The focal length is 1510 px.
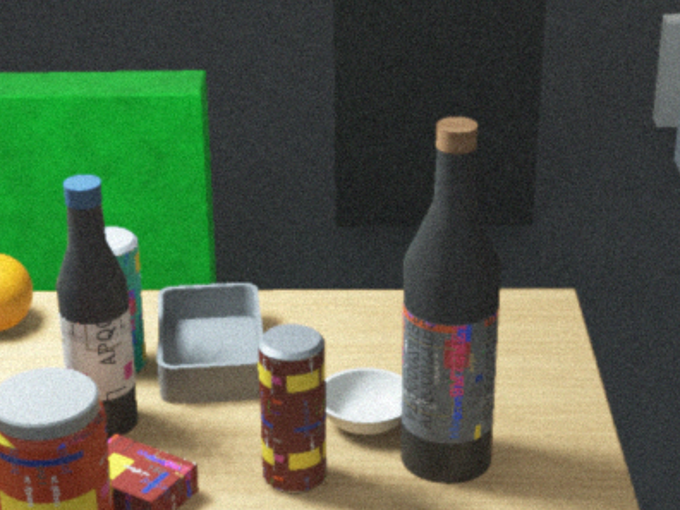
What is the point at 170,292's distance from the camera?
146.2cm

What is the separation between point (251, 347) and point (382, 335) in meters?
0.127

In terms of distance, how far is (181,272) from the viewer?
2.898 metres

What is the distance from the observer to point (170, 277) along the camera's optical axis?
2903mm

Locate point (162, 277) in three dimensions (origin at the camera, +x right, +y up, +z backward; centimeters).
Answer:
(-34.3, -4.3, -290.3)

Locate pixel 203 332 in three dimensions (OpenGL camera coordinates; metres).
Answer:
(-0.132, -0.075, -1.456)

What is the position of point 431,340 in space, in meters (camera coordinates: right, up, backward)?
(0.072, -0.067, -1.184)

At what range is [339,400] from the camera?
133.7cm

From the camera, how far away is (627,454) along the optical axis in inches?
111.90

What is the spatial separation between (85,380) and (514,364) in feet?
1.461

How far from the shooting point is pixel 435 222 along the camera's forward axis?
1159 mm

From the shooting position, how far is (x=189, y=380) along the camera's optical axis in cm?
133.8

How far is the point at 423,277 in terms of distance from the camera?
1164mm

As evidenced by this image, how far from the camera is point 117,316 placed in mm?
1254
